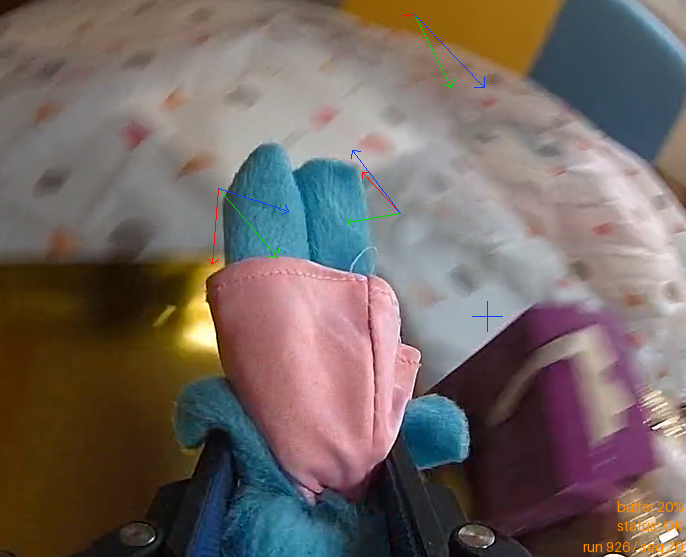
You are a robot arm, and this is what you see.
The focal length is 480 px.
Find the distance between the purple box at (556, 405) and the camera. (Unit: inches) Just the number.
7.9
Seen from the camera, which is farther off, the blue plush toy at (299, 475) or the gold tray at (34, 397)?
gold tray
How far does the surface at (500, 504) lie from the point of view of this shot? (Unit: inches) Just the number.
8.1
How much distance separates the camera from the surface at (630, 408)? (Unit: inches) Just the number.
7.8
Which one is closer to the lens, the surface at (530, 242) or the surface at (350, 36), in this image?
surface at (530, 242)
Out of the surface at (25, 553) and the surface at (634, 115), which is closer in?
surface at (25, 553)
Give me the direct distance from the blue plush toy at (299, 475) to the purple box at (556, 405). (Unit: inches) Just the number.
5.9
